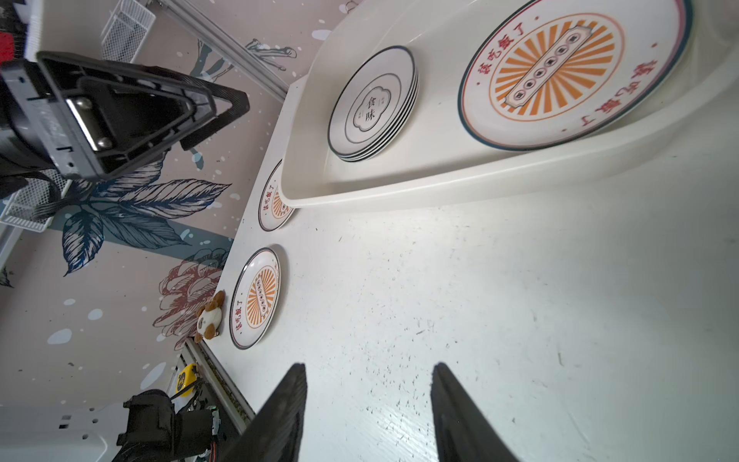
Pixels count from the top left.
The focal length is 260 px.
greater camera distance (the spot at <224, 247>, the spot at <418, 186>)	the spot at <224, 247>
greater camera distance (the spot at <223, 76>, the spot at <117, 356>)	the spot at <223, 76>
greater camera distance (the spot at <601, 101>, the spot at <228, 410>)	the spot at <228, 410>
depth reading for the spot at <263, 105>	803 mm
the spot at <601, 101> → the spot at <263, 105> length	822 mm
